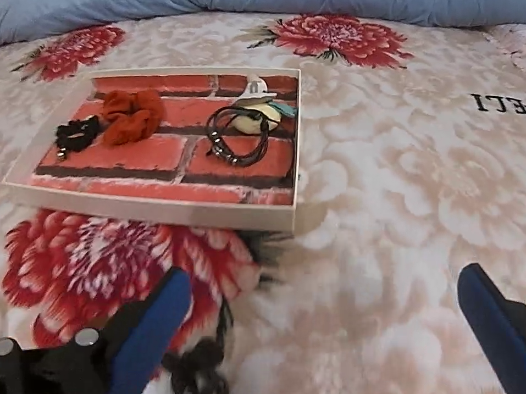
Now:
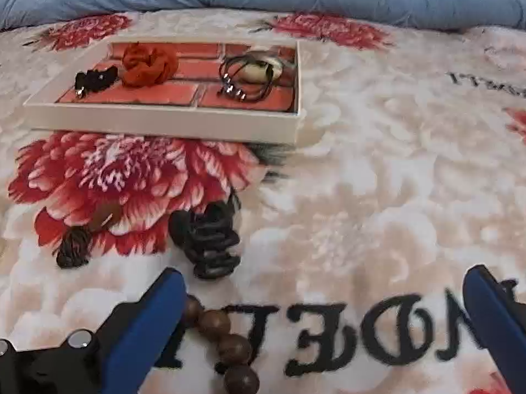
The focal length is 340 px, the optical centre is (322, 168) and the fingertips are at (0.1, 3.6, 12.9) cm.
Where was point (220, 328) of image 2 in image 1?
out of view
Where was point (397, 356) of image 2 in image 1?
out of view
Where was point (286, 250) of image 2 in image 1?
[279, 378]
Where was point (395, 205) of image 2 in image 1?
[400, 321]
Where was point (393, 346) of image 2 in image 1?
out of view
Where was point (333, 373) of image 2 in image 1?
out of view
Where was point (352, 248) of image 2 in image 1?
[348, 379]
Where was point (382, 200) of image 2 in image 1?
[386, 315]
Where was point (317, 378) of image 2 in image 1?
out of view
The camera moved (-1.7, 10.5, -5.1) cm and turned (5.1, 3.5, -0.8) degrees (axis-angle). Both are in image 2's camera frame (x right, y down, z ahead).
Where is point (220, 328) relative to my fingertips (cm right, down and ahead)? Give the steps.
In image 1: out of view, so can't triangulate
Depth ≈ 16.6 cm
Right of the camera ≈ -5.6 cm
Down from the camera ≈ 8.8 cm
From the fingertips = (right, down, depth) - fingertips = (-5.6, 8.8, 16.6) - (0.1, 3.6, 12.9) = (-5.7, 5.2, 3.7) cm
Between the fingers? no
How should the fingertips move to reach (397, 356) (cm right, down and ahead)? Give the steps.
In image 1: out of view, so can't triangulate
Depth ≈ 17.4 cm
Right of the camera ≈ 4.4 cm
Down from the camera ≈ 11.0 cm
From the fingertips = (right, down, depth) - fingertips = (4.4, 11.0, 17.4) - (0.1, 3.6, 12.9) = (4.3, 7.4, 4.5) cm
Between the fingers? no
